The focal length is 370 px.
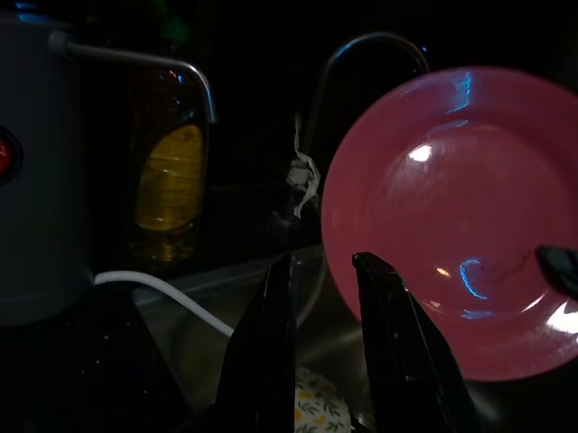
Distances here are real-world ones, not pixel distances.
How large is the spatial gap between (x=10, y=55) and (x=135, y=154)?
161mm

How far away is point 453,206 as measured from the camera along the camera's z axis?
0.825ft

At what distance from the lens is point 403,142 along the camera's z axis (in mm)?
257

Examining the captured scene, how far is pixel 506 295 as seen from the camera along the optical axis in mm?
241

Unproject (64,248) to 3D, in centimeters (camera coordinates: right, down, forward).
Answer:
(-18.9, 2.7, 30.1)

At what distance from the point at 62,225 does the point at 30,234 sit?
0.023m

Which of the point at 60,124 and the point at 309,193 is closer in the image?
the point at 60,124

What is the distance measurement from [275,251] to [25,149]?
326 mm

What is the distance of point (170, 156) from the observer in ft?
1.283

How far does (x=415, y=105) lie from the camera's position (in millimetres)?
259

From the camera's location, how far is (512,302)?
241mm

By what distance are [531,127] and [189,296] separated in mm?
372

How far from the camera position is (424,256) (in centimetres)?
25.0

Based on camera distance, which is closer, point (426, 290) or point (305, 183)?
point (426, 290)

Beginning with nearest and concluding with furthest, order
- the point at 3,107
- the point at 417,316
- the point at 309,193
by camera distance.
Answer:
the point at 417,316 < the point at 3,107 < the point at 309,193

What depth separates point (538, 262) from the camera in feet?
0.837

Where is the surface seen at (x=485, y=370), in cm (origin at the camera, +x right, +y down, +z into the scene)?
(11.8, 9.5, 22.3)

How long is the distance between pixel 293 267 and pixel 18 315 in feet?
1.011

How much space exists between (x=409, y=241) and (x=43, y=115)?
26.3cm

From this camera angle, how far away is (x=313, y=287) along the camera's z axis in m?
0.555

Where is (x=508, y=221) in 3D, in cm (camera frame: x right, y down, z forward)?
(15.2, 0.4, 25.8)

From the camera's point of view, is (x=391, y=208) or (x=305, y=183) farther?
(x=305, y=183)

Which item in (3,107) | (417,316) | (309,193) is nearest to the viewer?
(417,316)
